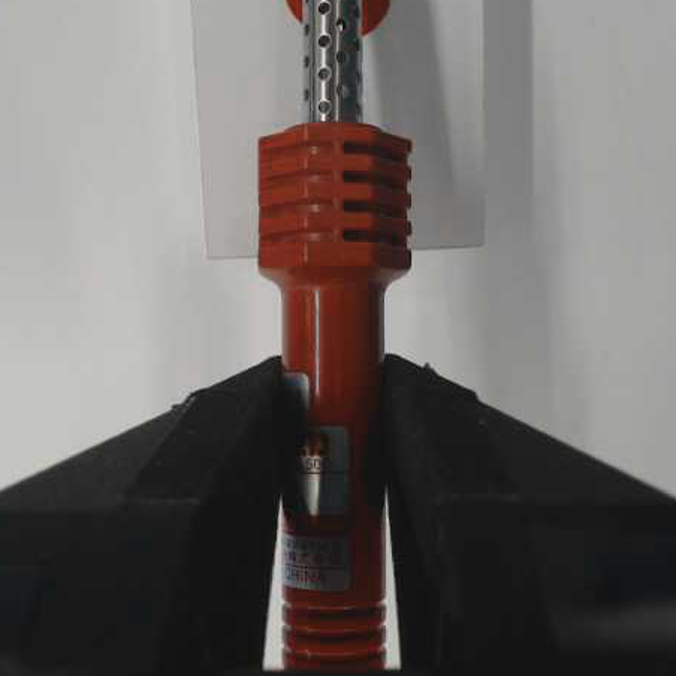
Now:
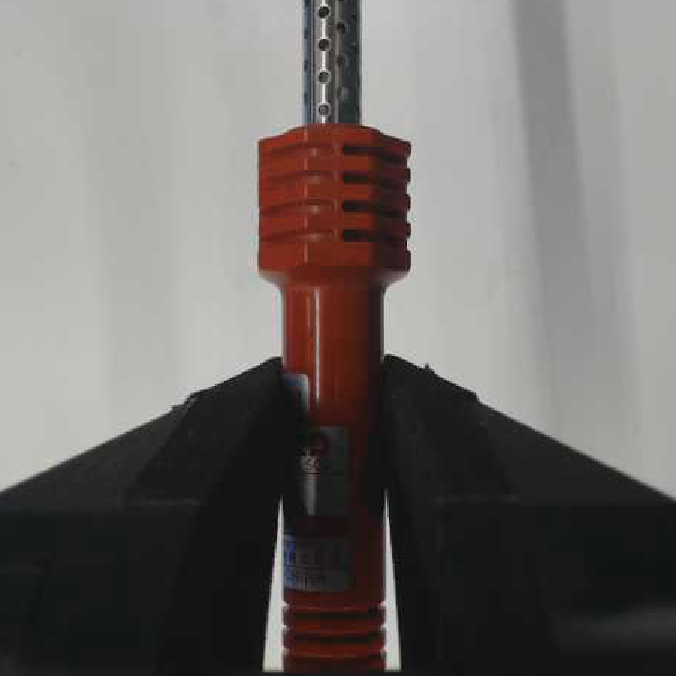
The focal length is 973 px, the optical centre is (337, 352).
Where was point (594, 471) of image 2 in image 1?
on the gripper
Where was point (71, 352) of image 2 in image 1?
hidden
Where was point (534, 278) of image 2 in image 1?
hidden
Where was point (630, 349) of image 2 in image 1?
hidden
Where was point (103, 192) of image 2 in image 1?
hidden
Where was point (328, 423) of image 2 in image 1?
moved
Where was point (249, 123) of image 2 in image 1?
hidden
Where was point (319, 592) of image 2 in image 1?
moved
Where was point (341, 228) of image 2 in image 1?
moved
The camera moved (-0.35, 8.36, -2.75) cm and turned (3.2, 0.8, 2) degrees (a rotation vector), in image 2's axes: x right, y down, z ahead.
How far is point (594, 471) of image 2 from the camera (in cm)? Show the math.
Match in image 1: it moves with the camera, so can't triangulate
Estimated depth ≈ 9.2 cm
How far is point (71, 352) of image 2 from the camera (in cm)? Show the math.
Match in image 1: hidden, so can't triangulate
Estimated depth ≈ 24.2 cm
